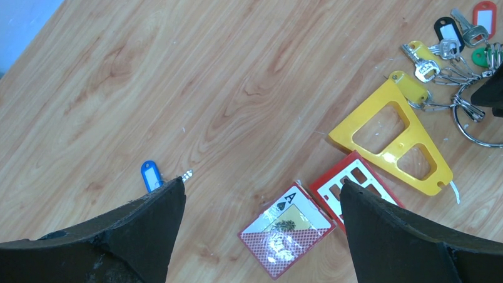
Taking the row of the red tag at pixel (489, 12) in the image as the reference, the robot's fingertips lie below it.
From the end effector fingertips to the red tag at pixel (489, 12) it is 14.1 inches.
